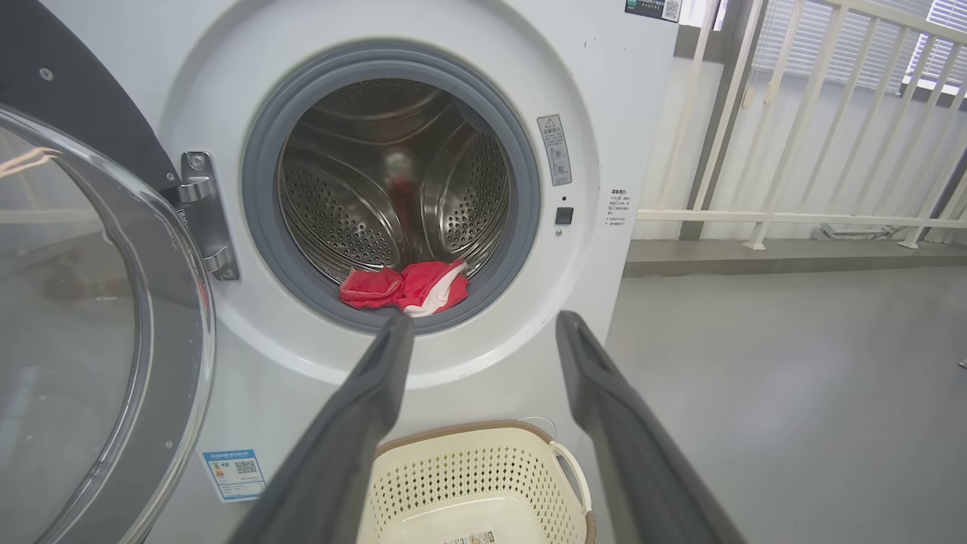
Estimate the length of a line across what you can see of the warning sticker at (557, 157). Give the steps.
True span ≈ 8.2 cm
Edge pixels: (548, 116), (564, 183)
Span in the image = √((564 - 548)² + (183 - 116)²) = 69 px
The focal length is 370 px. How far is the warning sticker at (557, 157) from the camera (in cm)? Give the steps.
Distance = focal length · true span / span in the image = 370 · 8.2 / 69 = 44.0 cm
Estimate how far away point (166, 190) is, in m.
0.322
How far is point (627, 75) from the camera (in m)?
0.402
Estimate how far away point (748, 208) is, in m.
1.673
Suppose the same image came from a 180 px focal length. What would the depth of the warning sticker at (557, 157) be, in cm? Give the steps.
Distance = focal length · true span / span in the image = 180 · 8.2 / 69 = 21.4 cm
